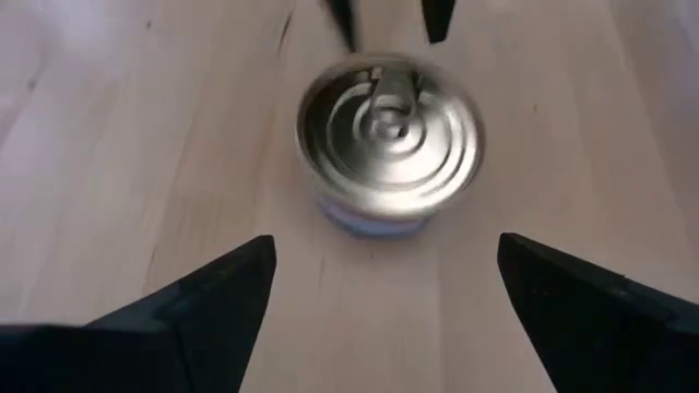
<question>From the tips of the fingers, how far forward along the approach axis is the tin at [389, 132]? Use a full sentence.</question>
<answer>The axial distance from the jaws to the tin at [389, 132] is 61 mm.</answer>
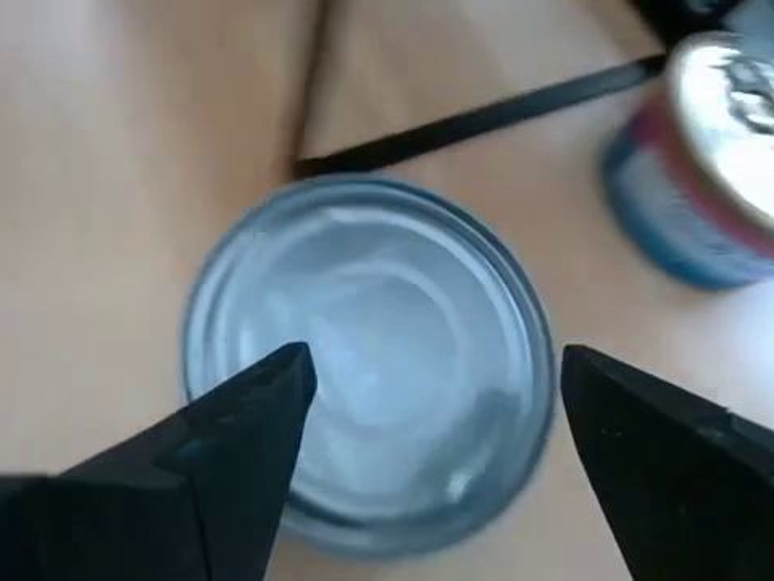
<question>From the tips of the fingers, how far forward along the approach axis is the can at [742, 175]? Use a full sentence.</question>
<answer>The axial distance from the jaws to the can at [742, 175] is 66 mm.</answer>
